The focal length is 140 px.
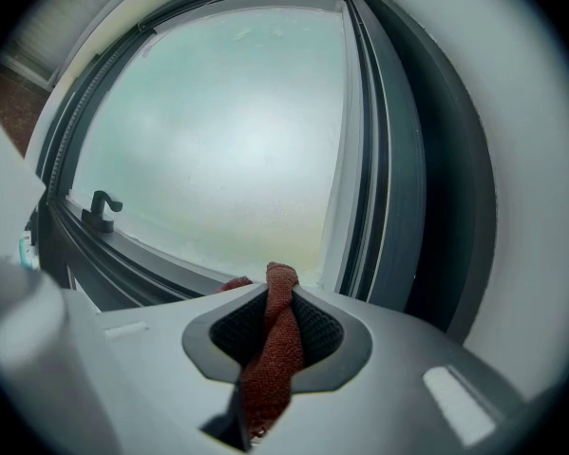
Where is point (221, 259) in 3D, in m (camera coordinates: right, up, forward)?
(-0.075, -0.039, 0.163)

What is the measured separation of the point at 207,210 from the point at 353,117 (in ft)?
0.674

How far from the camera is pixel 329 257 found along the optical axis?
0.488 ft

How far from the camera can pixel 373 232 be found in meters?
0.085

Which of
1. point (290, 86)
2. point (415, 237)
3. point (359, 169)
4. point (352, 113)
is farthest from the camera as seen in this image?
point (290, 86)

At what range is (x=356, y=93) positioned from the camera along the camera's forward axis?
11.7cm

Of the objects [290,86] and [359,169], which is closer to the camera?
[359,169]

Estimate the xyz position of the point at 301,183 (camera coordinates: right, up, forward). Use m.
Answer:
(0.020, 0.050, 0.160)

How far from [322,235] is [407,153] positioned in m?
0.112

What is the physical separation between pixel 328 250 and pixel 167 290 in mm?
162

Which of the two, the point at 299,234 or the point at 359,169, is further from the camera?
the point at 299,234

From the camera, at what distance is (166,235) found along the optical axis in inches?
6.43

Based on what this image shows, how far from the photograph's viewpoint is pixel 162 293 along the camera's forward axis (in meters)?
0.099

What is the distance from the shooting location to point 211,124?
0.159 m

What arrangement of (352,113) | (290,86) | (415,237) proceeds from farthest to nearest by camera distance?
1. (290,86)
2. (352,113)
3. (415,237)

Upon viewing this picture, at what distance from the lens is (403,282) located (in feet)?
0.227

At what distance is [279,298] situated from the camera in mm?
97

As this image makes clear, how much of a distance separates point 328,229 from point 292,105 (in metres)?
0.171

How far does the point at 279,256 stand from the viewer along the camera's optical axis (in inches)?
6.39

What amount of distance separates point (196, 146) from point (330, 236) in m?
0.209

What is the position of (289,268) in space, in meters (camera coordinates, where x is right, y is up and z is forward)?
(0.004, -0.033, 0.116)

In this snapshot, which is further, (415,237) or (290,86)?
(290,86)

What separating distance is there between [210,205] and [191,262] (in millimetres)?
78
